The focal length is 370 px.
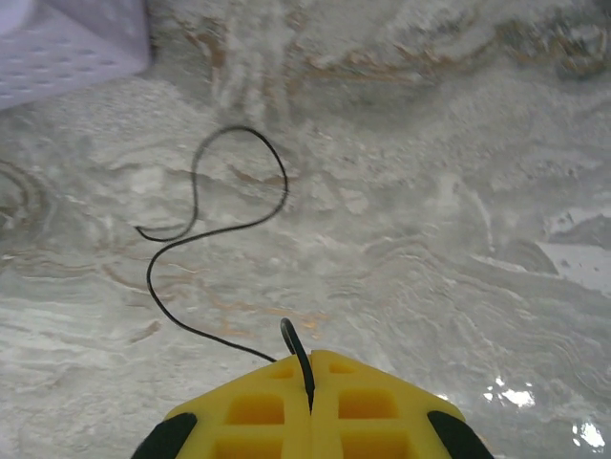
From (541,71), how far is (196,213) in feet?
0.63

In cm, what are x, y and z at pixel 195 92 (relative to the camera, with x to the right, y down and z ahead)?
(-6.4, -7.9, 21.3)

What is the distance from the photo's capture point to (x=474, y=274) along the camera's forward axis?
0.598ft

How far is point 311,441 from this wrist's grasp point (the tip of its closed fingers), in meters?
0.04

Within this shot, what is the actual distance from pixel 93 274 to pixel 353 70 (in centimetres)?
19.8

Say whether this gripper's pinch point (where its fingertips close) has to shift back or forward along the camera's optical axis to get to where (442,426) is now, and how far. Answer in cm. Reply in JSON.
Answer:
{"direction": "back", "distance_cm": 3.4}

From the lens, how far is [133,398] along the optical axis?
0.753 feet

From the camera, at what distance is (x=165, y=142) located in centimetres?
21.9

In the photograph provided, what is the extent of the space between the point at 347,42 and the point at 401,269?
121 millimetres

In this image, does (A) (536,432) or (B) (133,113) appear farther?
(B) (133,113)

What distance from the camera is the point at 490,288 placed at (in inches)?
7.13

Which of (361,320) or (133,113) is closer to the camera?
(361,320)

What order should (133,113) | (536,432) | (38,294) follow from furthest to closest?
(38,294) → (133,113) → (536,432)

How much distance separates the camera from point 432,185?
18.6 centimetres

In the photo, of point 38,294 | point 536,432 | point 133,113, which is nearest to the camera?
point 536,432

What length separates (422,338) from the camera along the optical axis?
0.19 m

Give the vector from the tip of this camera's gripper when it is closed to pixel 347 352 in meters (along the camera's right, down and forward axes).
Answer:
(0.020, 0.030, 0.105)

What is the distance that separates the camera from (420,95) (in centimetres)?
18.6

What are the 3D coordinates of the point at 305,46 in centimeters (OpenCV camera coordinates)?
(0.0, -9.8, 19.8)

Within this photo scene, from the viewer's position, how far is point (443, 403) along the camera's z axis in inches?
2.60

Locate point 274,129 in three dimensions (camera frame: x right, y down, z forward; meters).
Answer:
(-0.018, -0.055, 0.203)

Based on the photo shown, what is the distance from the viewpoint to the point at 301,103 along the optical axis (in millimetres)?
200

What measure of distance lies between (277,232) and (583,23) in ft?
0.57

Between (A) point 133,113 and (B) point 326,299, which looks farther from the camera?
(A) point 133,113

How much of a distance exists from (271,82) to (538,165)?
0.463 feet

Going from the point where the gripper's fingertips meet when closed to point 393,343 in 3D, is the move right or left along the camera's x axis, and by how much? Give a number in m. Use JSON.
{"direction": "right", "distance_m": 0.044}

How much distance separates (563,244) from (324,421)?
0.16m
